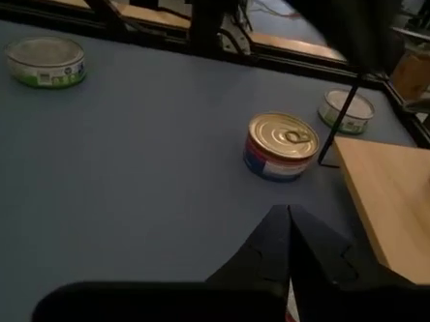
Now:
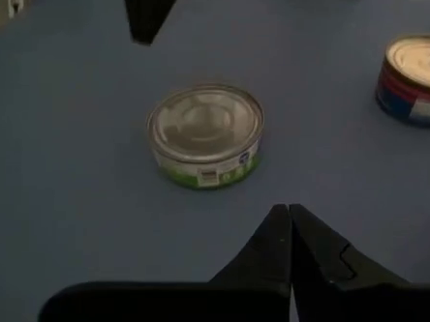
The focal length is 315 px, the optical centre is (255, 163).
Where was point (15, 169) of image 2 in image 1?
out of view
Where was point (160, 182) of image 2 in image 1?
[48, 213]
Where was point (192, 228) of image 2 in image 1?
[72, 253]
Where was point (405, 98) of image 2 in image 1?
[259, 159]
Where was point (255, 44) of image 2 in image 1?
[154, 101]
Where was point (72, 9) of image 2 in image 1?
out of view
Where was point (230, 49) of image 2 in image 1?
[132, 102]
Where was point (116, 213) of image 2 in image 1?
[1, 239]
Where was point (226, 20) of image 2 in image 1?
[132, 75]
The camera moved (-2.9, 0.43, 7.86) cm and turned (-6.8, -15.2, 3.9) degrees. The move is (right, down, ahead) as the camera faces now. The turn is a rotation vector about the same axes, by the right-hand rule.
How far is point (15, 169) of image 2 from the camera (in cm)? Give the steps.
Same point in image 1: out of view, so can't triangulate
Depth by eye ≈ 24.0 cm
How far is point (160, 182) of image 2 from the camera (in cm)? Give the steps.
Same point in image 1: (48, 213)
Lens distortion: small
Without the rotation = (48, 213) rotated by (6.8, 15.2, -3.9) degrees = (156, 181)
Disparity in x = 156 - 160 = -4 px, too small to triangulate
Depth by eye ≈ 23.3 cm
